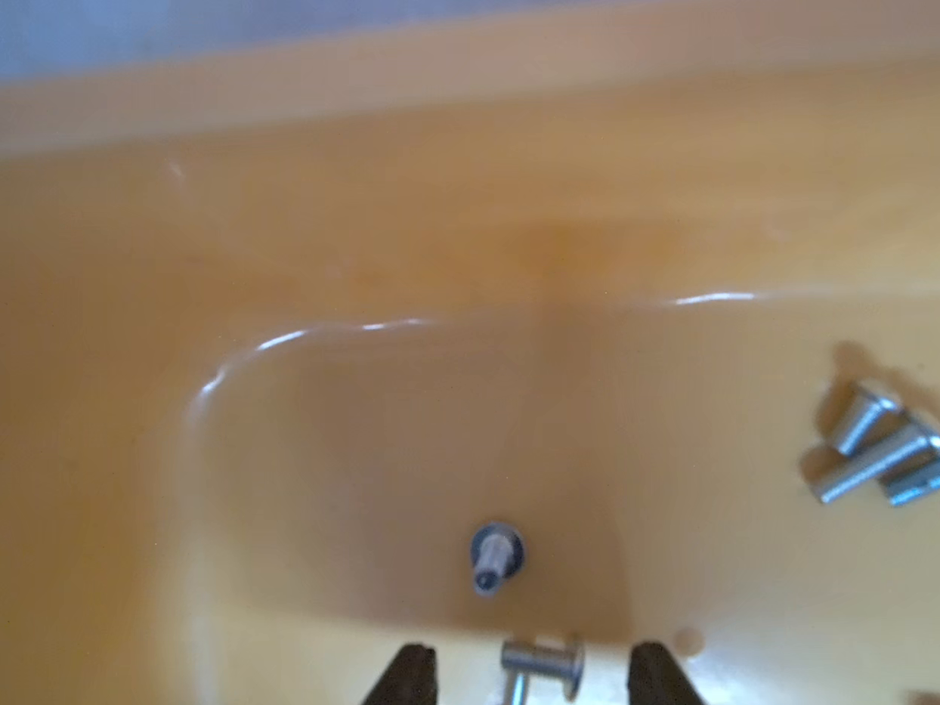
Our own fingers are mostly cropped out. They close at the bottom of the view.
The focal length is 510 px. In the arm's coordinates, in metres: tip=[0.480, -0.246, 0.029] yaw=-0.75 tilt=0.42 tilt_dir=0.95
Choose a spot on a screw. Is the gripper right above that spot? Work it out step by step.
Screw: at (919, 438)
Going straight down, the gripper lands at: (528, 643)
Error right in the picture ≈ 0.072 m
Error up in the picture ≈ 0.042 m
Picture right, in the arm's axes = (cos(yaw), sin(yaw)) = (cos(-0.75), sin(-0.75)) = (0.732, -0.682)
Picture up, in the arm's axes = (-sin(yaw), cos(yaw)) = (0.682, 0.732)
Move = error right · picture right + error up · picture up = 0.072 · (0.732, -0.682) + 0.042 · (0.682, 0.732) = (0.081, -0.018) m
Target = tip + move = (0.480, -0.246) + (0.081, -0.018) = (0.561, -0.264) m
Length of the move = √(0.081² + (-0.018)²) = 0.083 m
Lined up (within 0.02 m)? 0.083 ≥ 0.02, so no
